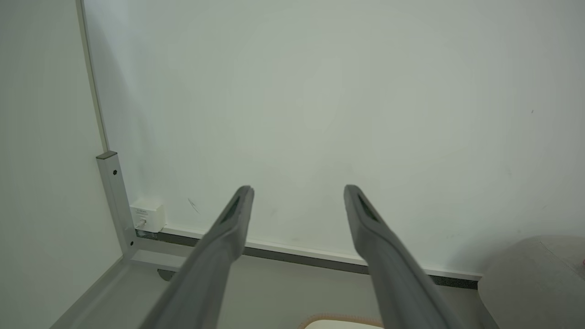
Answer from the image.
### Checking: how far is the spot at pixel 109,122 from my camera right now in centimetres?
62.3 centimeters

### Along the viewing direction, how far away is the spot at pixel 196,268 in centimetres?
6.6 centimeters

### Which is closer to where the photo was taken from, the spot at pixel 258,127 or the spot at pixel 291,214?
the spot at pixel 258,127

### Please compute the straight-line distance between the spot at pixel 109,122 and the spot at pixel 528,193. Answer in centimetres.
121.2 centimeters

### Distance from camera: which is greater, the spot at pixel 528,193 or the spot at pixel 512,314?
the spot at pixel 528,193

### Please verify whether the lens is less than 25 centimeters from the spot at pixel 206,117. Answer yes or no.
no

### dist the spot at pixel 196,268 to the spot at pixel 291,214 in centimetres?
63.4 centimeters

